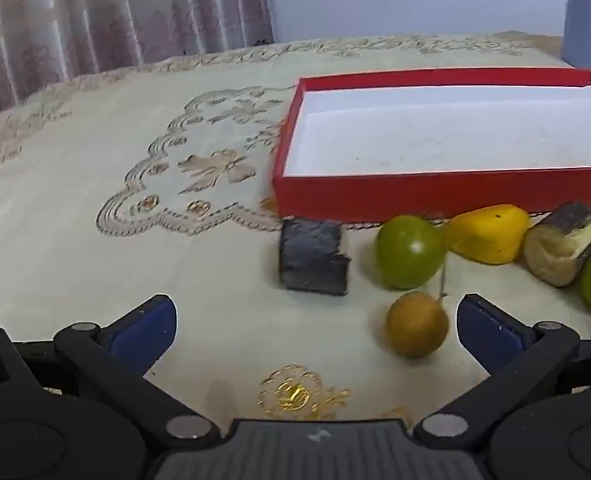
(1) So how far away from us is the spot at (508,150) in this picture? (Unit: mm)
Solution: 303 mm
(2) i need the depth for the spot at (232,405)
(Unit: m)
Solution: 0.168 m
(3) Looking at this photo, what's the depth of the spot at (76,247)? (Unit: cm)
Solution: 27.5 cm
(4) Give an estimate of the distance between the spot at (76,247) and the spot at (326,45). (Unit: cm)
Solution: 49.5 cm
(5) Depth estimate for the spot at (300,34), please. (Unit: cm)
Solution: 132.5 cm
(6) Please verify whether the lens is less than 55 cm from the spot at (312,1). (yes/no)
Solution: no
